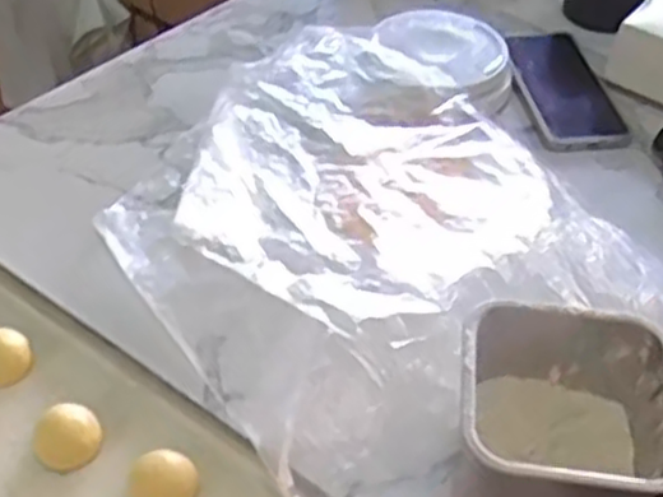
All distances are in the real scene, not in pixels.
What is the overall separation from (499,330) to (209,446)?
190 mm

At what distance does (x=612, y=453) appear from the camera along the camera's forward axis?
0.528m

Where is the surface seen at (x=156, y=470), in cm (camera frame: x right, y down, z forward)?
(-10.2, 13.0, 51.2)

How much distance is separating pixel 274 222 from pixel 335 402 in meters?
0.151

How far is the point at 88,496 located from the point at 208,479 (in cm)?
7.1

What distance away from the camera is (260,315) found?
0.617 metres

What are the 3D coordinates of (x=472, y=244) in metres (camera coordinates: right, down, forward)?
(0.095, -0.003, 0.605)

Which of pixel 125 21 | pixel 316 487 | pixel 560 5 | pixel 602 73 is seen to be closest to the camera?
pixel 316 487

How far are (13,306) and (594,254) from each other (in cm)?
41.4

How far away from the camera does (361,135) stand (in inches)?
28.57

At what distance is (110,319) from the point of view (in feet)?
2.055

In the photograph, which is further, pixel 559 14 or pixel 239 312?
pixel 559 14

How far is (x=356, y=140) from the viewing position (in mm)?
722

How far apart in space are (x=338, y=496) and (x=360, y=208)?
215 mm

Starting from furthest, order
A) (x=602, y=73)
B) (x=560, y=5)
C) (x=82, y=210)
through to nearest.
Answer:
1. (x=560, y=5)
2. (x=602, y=73)
3. (x=82, y=210)

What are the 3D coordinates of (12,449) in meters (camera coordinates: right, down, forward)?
(-0.197, 0.124, 0.542)

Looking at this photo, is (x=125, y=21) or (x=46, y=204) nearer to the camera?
(x=46, y=204)

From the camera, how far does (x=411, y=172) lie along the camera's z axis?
68.1 centimetres

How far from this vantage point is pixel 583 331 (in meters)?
0.528

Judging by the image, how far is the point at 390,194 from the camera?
659 millimetres

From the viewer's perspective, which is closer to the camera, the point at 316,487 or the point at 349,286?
the point at 316,487

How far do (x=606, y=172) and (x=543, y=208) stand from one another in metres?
0.123

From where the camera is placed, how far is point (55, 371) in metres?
0.580
